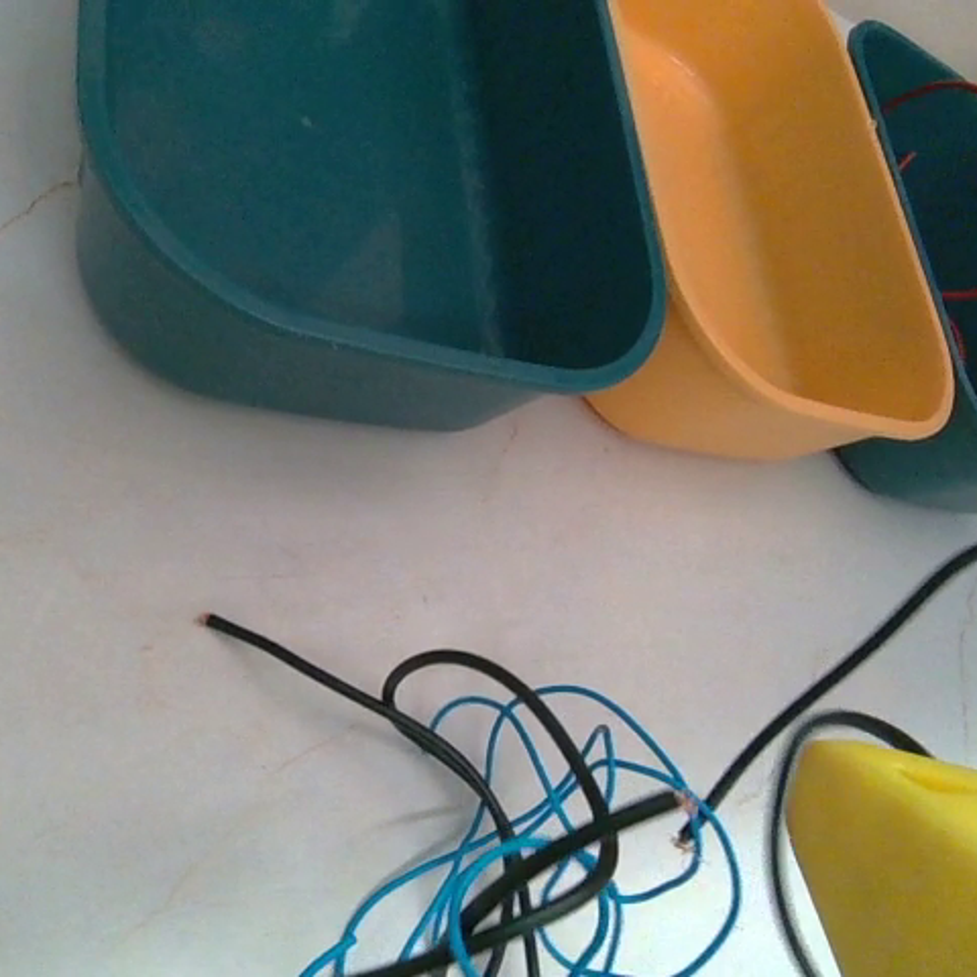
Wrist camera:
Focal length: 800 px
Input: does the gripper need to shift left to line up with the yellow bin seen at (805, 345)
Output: no
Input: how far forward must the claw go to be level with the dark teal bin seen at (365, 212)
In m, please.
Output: It's 0.211 meters.
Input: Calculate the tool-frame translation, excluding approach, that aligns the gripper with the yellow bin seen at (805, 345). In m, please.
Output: The alignment correction needed for the yellow bin seen at (805, 345) in the gripper's own frame is 0.190 meters to the right and 0.025 meters down.
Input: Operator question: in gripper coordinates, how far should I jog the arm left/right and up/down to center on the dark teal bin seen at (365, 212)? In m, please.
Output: Move the gripper 0.006 meters to the left and 0.039 meters up.
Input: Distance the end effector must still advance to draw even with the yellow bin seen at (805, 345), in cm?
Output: About 28.1 centimeters along the axis.
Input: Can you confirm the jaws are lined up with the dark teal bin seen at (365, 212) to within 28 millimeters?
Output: no
